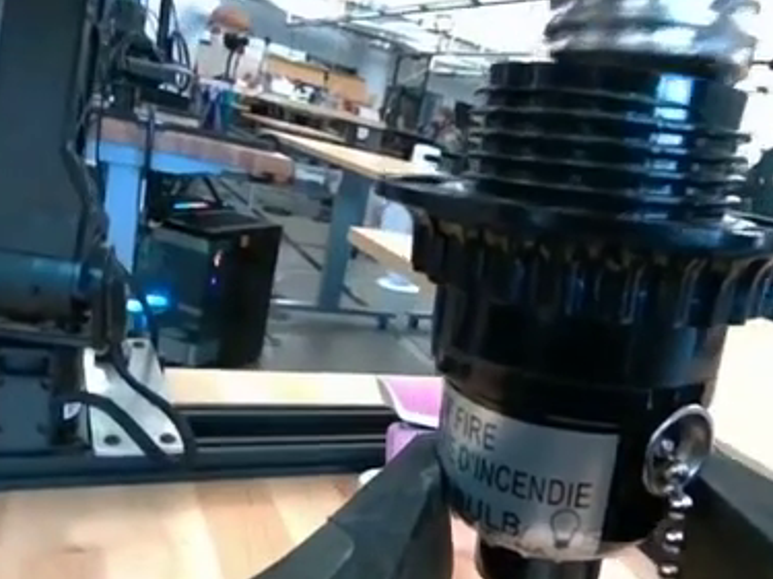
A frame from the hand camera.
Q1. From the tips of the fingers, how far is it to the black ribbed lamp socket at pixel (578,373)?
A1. 0.033 metres

